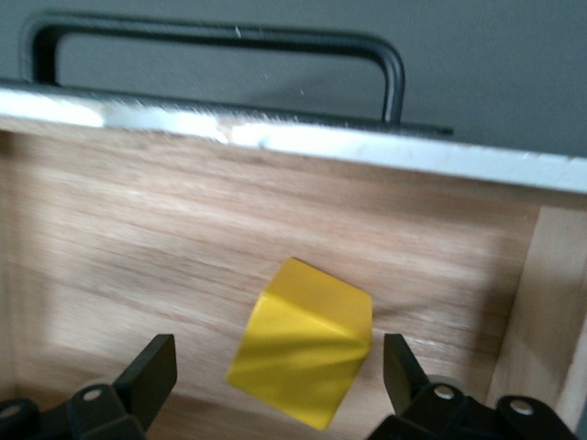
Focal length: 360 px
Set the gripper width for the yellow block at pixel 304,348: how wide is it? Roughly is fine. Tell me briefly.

Close to 2 inches.

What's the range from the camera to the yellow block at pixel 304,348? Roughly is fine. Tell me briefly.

6 inches.

